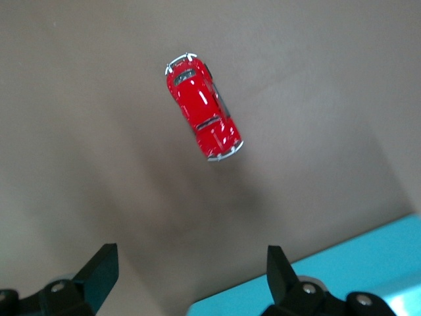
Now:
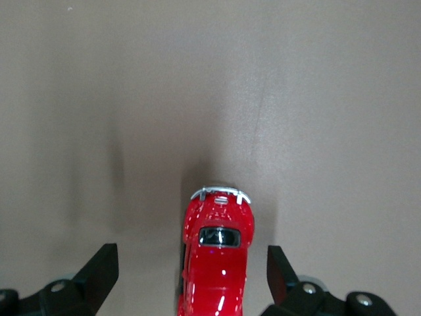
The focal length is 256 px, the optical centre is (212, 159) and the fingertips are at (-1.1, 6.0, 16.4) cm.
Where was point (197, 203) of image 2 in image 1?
[169, 75]
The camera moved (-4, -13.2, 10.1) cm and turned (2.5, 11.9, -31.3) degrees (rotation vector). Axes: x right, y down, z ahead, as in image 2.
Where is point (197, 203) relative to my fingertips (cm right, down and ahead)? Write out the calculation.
In image 1: (169, 75)
Lens distortion: small
Corrected for the turn = (169, 75) rotated by (-2.5, -11.9, 31.3) degrees = (165, 59)
Shift in y = 59 - 203 = -144 px
Pixels from centre = 59 - 159 = -100 px
Depth = (focal length * move down - pixels from centre * move ahead) / shift = (256 * (-13.2) - (-100) * 10.1) / (-144) = (-3379.2 - (-1010)) / (-144) = -2369.2 / (-144) = 16.5 cm
Right of the camera = (x - centre x) * depth / focal length = (197 - 212) * 16.5 / 256 = -1.0 cm
Down from the camera = (y - centre y) * depth / focal length = (203 - 159) * 16.5 / 256 = 2.8 cm
From the fingertips = (right, down, depth) - fingertips = (-1.0, 2.8, 16.5) - (-1.1, 6.0, 16.4) = (0.1, -3.2, 0.1) cm
Between the fingers? no
